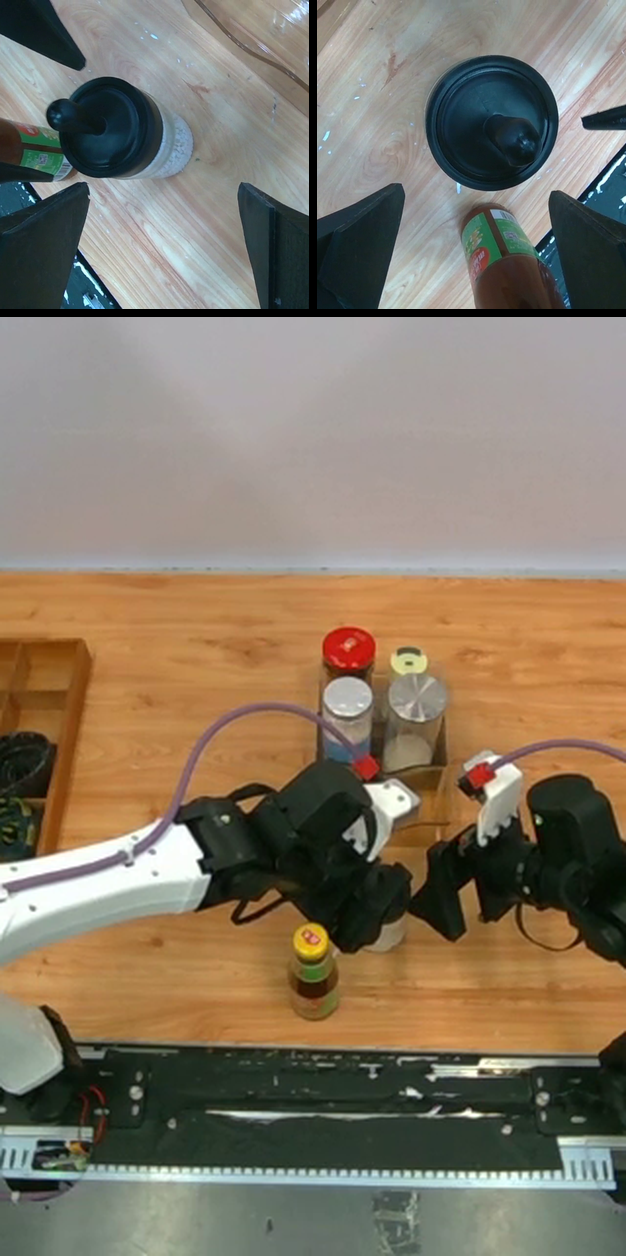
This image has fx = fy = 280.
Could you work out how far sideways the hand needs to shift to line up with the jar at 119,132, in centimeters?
left 2.5

